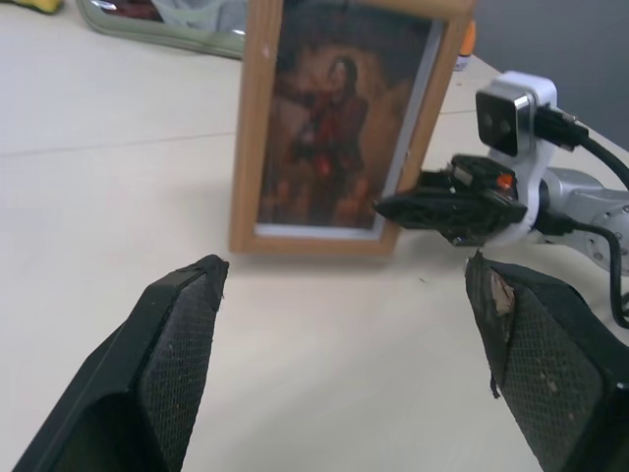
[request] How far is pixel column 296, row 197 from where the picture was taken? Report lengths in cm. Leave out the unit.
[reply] 24.8
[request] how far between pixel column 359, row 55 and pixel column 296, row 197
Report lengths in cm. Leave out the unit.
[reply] 9.0
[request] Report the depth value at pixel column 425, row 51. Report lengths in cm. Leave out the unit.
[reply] 21.4
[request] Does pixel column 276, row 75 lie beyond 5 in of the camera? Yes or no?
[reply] yes
